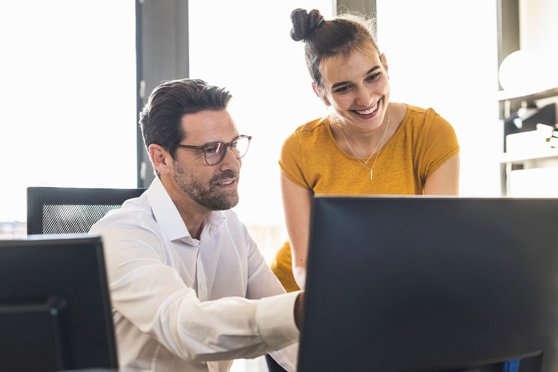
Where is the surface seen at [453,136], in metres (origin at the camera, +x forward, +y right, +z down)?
(1.61, 0.55, -0.16)

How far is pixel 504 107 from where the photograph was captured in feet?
10.9

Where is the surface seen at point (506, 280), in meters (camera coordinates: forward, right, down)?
(0.74, 0.33, 0.14)

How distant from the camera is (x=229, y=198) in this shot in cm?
142

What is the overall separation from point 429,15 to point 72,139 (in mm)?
2394

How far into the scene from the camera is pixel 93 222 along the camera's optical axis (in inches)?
61.6

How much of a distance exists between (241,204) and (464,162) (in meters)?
1.68

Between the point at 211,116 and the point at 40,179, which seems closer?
the point at 211,116

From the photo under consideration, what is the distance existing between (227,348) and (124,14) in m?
2.17

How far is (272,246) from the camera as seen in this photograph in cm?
299

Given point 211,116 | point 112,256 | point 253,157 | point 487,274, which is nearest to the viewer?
point 487,274

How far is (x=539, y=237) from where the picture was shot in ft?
2.49

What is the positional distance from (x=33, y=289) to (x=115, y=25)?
218cm

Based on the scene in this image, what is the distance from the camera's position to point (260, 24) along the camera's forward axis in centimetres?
290

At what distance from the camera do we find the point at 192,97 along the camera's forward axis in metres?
1.46

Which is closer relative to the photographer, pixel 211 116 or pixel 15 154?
pixel 211 116

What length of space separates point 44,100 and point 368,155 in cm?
157

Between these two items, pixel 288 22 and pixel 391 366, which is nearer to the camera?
pixel 391 366

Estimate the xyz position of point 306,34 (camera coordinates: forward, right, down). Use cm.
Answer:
(162, 9, -48)

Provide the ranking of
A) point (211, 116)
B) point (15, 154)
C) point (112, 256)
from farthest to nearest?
point (15, 154) → point (211, 116) → point (112, 256)

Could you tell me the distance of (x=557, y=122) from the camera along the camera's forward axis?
117 inches

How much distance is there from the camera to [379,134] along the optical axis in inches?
67.0

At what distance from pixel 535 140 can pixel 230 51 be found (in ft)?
5.88
